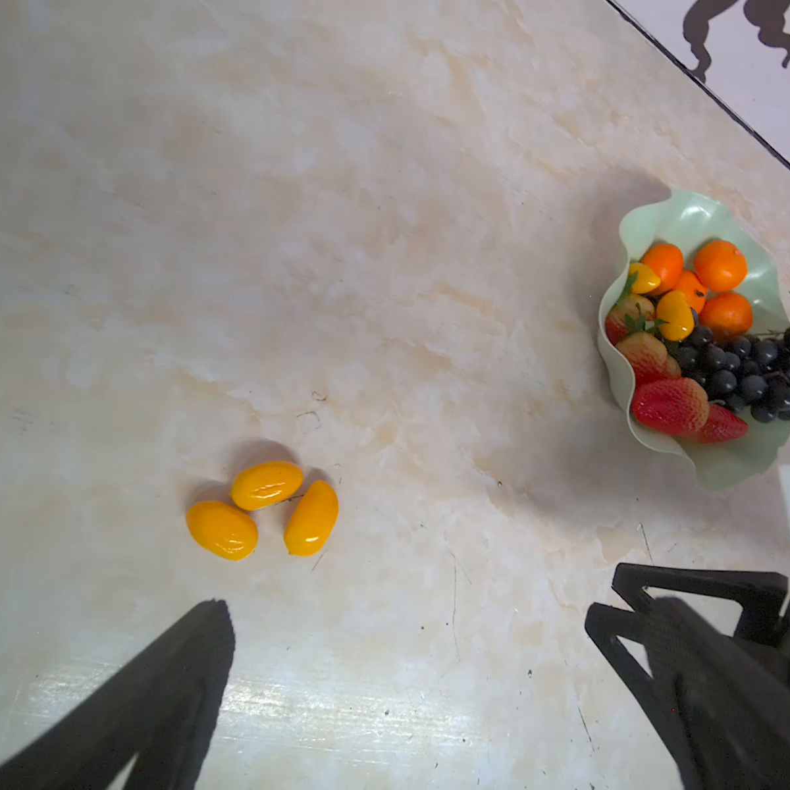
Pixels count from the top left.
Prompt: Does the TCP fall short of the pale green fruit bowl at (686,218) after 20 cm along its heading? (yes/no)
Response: yes

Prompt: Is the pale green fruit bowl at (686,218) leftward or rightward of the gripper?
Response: right

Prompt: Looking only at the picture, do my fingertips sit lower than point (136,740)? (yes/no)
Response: no

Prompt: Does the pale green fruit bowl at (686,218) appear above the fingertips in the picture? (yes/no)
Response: yes

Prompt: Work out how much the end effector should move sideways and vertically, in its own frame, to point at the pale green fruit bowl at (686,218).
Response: 21.9 cm to the right, 3.0 cm up

